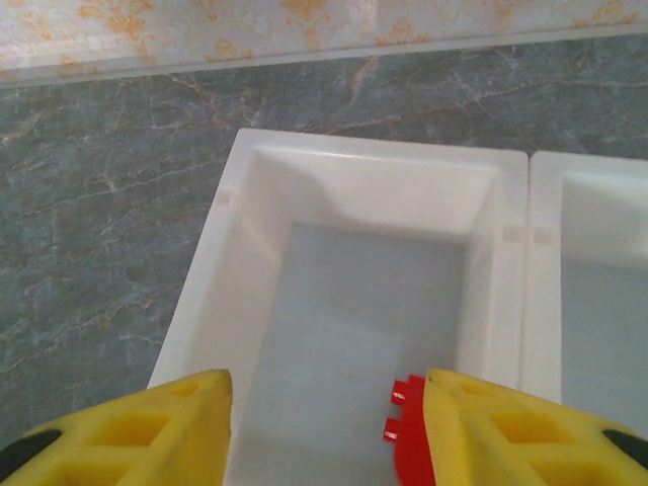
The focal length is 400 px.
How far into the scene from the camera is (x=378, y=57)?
0.285 metres

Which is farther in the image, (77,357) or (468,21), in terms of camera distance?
(468,21)

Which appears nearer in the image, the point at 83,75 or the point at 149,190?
the point at 149,190

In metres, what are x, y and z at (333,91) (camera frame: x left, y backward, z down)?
(-0.004, -0.278, -0.104)

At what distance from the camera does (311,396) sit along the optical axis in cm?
20.0

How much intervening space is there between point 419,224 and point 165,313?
6.10 inches

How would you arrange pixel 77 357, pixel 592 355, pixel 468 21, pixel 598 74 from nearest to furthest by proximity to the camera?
pixel 592 355, pixel 77 357, pixel 598 74, pixel 468 21

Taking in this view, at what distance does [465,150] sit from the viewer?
0.154 m

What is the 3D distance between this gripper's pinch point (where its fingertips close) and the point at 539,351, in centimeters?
7.1

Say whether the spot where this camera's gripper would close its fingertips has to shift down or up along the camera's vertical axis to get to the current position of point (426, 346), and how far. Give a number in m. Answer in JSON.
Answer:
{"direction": "down", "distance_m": 0.019}

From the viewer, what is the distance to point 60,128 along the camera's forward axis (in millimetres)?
307

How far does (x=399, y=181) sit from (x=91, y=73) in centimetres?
29.9

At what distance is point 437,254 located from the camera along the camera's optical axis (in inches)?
8.54

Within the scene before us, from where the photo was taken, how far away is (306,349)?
20.9 cm

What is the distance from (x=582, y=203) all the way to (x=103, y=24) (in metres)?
0.350

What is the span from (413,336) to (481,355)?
7.1 centimetres

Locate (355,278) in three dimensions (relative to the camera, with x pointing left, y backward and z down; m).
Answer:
(-0.015, -0.219, 0.022)

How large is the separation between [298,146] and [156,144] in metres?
0.165

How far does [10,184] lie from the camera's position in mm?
292

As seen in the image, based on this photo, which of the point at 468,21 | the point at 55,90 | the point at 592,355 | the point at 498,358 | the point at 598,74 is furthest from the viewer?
the point at 55,90

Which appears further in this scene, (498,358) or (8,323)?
(8,323)

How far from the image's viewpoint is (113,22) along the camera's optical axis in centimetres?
30.4

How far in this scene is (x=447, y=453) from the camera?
0.079 m

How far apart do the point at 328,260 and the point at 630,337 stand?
0.153m

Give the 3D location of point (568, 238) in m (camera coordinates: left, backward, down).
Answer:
(-0.111, -0.181, -0.001)

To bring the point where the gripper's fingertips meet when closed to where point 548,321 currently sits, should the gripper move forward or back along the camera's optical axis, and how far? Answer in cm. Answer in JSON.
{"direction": "forward", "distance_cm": 3.1}

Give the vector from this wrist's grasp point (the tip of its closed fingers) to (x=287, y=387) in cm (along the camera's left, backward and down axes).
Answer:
(2.1, -10.9, 4.1)
